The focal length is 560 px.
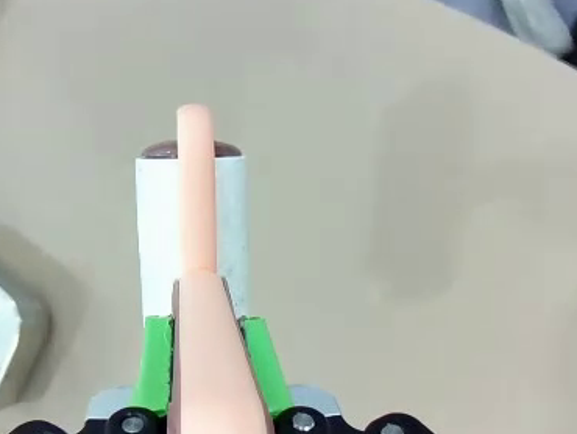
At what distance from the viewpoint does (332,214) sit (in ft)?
1.314

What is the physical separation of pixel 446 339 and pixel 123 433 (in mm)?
314

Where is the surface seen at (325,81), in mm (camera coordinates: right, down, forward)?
(28, -100, 411)

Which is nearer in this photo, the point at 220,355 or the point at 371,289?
the point at 220,355

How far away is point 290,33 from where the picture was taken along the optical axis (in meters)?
0.420

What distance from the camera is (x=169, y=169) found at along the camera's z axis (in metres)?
0.182

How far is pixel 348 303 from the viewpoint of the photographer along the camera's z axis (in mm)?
392

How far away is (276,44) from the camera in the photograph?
1.383ft

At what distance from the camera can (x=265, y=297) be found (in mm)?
405

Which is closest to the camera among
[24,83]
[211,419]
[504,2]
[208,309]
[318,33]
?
[211,419]

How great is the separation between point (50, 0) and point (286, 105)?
0.259 meters

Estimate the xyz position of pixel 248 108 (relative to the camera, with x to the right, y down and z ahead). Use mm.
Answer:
(-29, -82, 422)

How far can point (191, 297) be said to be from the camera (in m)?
0.144

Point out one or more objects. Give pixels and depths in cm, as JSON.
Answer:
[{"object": "white drum", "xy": [159, 217], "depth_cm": 18.5}]

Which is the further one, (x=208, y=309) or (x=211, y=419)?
(x=208, y=309)

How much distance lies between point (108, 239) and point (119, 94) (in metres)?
0.121

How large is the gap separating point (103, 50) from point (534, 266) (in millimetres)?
384

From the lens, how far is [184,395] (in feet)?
0.349
